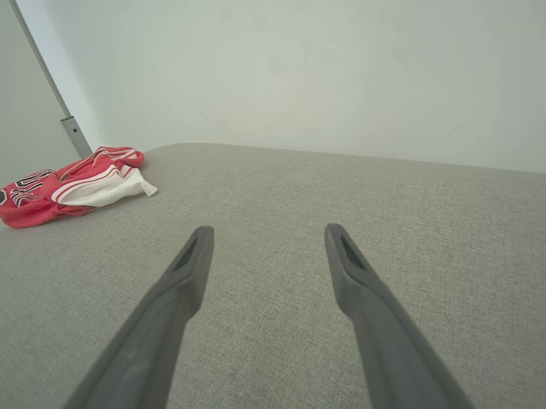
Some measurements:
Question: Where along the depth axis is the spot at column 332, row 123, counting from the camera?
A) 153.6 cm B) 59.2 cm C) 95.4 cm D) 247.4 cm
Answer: B) 59.2 cm

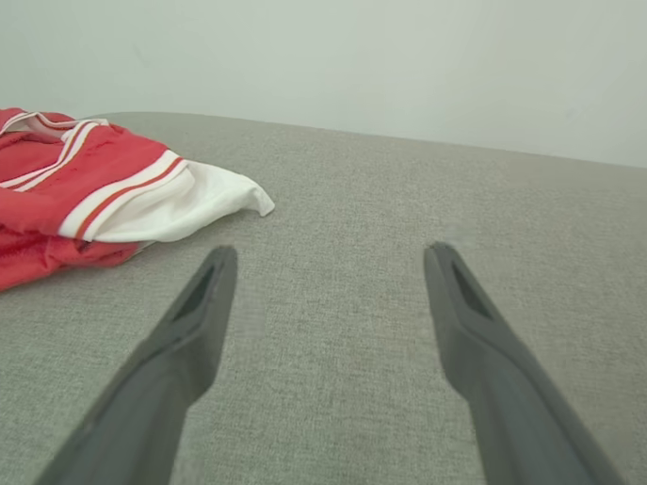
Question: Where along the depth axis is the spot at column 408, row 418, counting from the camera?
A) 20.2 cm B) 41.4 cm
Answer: A) 20.2 cm

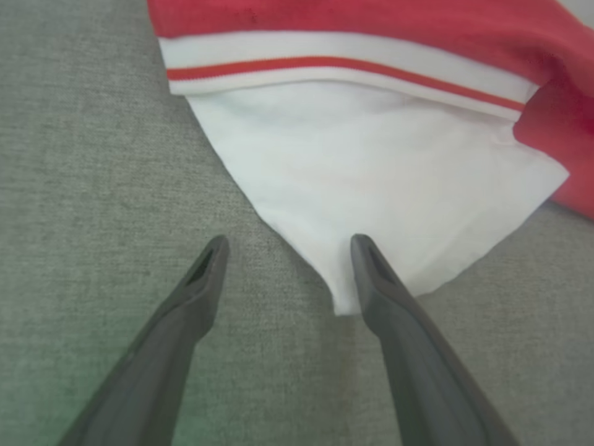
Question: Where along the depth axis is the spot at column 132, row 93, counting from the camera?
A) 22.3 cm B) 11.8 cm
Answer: B) 11.8 cm

